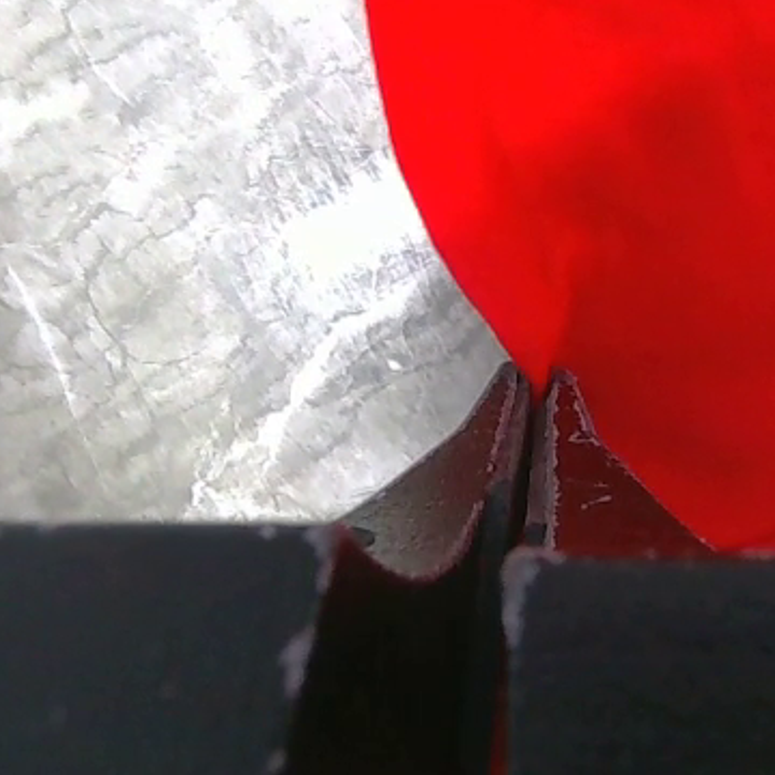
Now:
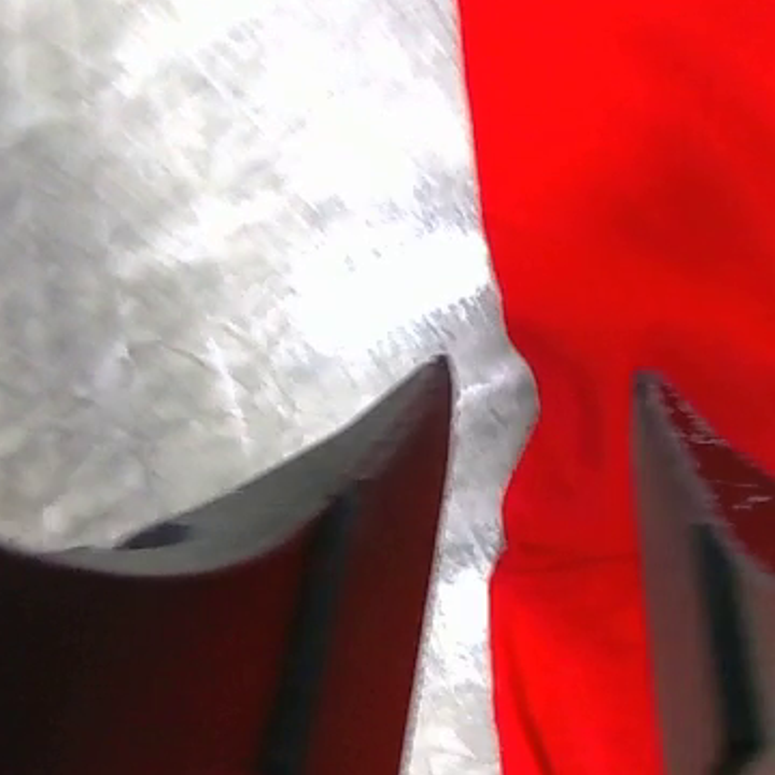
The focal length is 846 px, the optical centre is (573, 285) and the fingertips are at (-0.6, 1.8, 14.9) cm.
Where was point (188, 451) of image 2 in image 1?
[1, 412]
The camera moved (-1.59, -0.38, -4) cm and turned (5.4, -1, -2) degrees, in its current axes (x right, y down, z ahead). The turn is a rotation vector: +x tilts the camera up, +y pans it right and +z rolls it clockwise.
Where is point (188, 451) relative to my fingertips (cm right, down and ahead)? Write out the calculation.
Same point in image 1: (1, 412)
Lens distortion: small
Without the rotation = (1, 412) rotated by (-5.4, 1, 2) degrees = (7, 473)
Shift in x = 7 − 188 = -181 px
Pixels from centre = 7 − 573 = -566 px
Depth = (focal length × move right − pixels from centre × move ahead) ÷ shift = (846 × (-1.59) − (-566) × (-4)) ÷ (-181) = (-1345.14 − 2264) ÷ (-181) = -3609.14 ÷ (-181) = 19.9 cm
Right of the camera = (x − centre x) × depth ÷ focal length = (188 − 573) × 19.9 ÷ 846 = -9.1 cm
Down from the camera = (y − centre y) × depth ÷ focal length = (451 − 285) × 19.9 ÷ 846 = 3.9 cm
Offset = (right, down, depth) − fingertips = (-9.1, 3.9, 19.9) − (-0.6, 1.8, 14.9) = (-8.5, 2.1, 5.0) cm
Would the fingertips close on that exact spot? no
